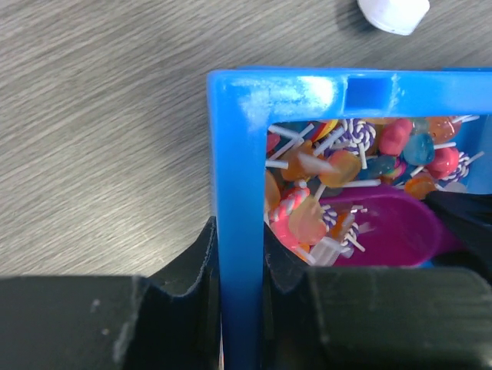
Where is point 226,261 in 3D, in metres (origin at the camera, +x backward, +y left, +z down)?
(-0.090, 0.006, 0.022)

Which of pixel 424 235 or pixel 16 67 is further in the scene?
pixel 424 235

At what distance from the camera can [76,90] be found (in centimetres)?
15.3

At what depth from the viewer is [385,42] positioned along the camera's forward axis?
0.604 ft

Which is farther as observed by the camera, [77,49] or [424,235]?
[424,235]

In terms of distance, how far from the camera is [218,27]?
15.9 centimetres

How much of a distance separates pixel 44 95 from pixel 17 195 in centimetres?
5.8

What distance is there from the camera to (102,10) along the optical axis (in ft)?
0.471

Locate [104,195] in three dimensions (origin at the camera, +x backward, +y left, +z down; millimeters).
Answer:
(-176, 83, 5)

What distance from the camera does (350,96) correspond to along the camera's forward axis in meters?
0.081

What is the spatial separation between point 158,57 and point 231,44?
0.128ft

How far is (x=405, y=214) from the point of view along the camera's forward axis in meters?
0.184

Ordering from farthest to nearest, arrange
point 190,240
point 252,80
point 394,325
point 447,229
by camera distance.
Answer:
point 190,240 > point 447,229 > point 252,80 > point 394,325

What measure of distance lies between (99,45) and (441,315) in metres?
0.171

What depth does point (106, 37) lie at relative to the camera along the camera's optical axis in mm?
148

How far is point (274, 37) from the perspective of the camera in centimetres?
16.7

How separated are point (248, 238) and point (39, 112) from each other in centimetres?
13.5
